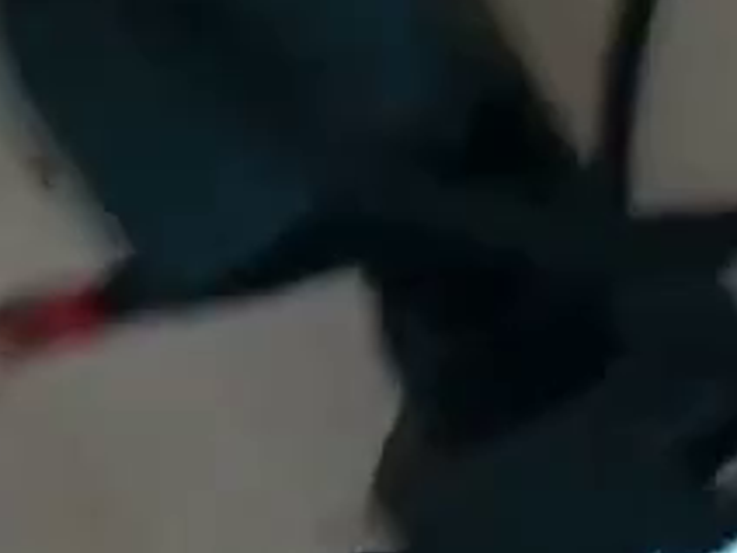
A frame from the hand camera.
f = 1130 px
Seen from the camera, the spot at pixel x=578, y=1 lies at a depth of 31.8 cm.
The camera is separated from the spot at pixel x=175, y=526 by 35.0 cm.
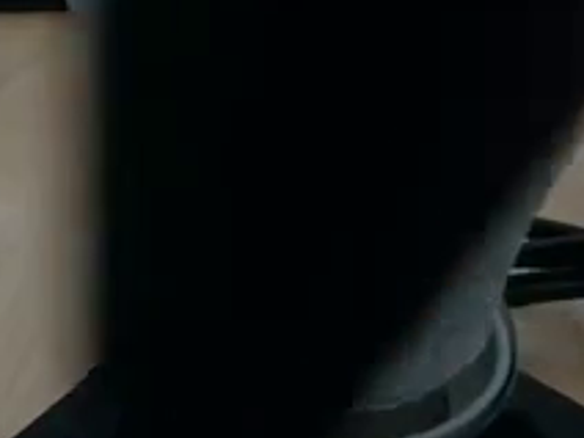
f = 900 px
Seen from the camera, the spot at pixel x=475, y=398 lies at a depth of 8.5 cm.
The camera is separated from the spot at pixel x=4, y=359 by 21.4 cm.
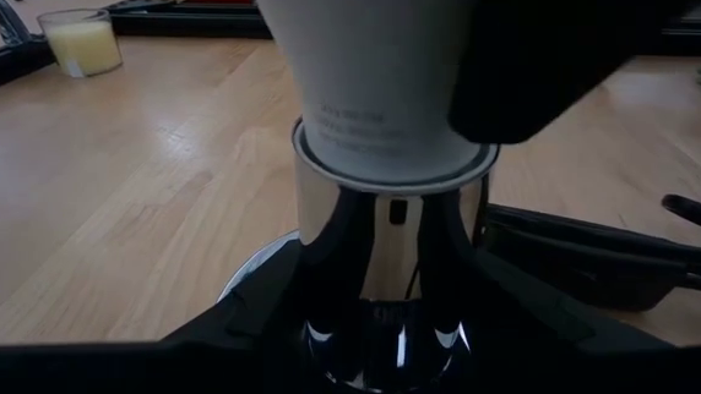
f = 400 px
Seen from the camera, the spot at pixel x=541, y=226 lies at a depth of 14.1 cm.
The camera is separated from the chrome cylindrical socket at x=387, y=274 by 7.7 cm.
